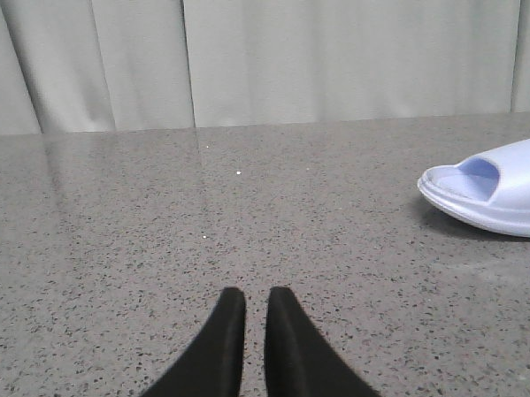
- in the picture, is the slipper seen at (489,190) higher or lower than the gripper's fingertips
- In the picture, the slipper seen at (489,190) appears higher than the gripper's fingertips.
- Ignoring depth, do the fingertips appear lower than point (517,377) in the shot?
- No.
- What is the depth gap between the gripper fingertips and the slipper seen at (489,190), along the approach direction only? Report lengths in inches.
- Approximately 7.8 inches.
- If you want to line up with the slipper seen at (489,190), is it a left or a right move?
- Confirmed: right.
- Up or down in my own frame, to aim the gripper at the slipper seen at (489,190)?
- You'd move down.
